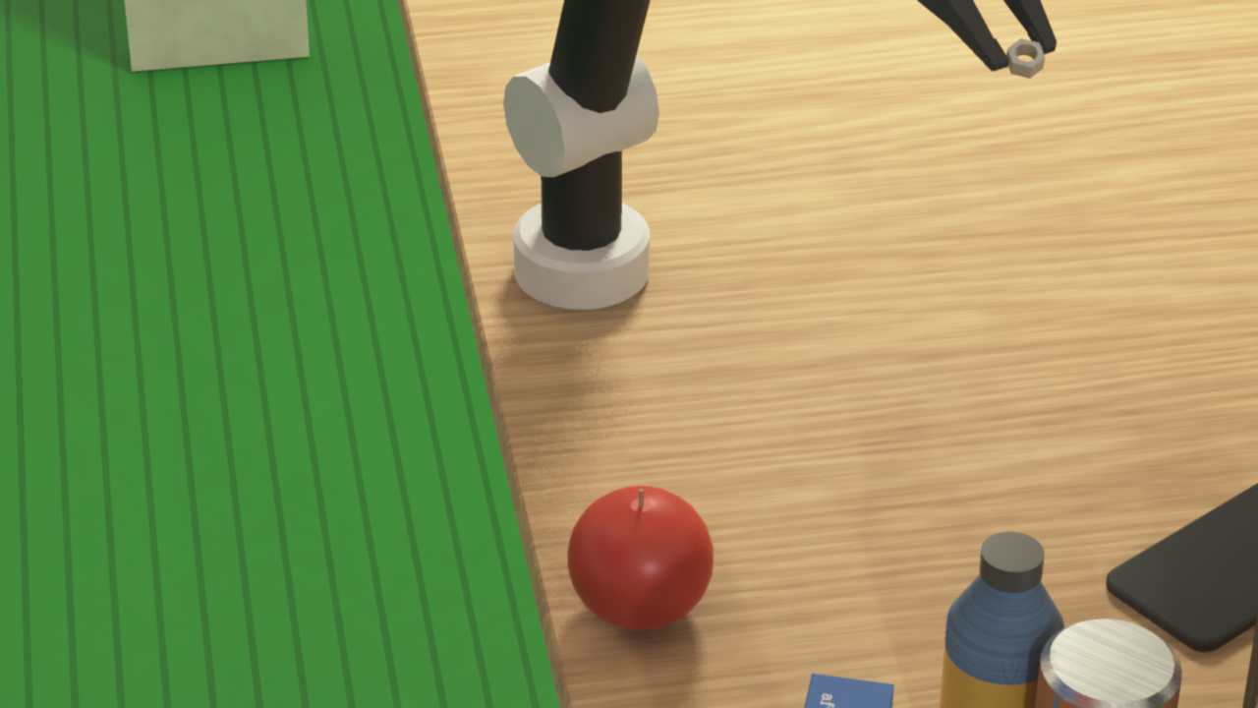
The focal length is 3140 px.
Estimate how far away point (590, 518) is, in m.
1.645
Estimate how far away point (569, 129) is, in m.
1.824
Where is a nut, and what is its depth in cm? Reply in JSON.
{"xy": [1025, 66], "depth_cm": 149.0}
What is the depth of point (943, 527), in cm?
174.0
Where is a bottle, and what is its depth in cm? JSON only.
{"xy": [999, 628], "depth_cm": 149.6}
